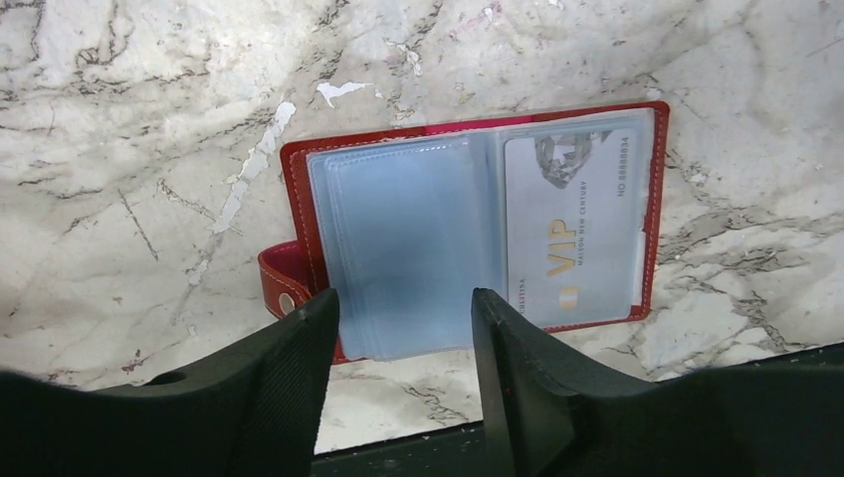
A person stands in front of the camera, facing it. Which of their hands, right or left, is farther from the silvery-white VIP card at 572,173?
1. right
2. left
1. right
If this image were rotated 180 degrees, which side of the silvery-white VIP card at 572,173 would the gripper be on, left or right?
1. left
2. right
2. right
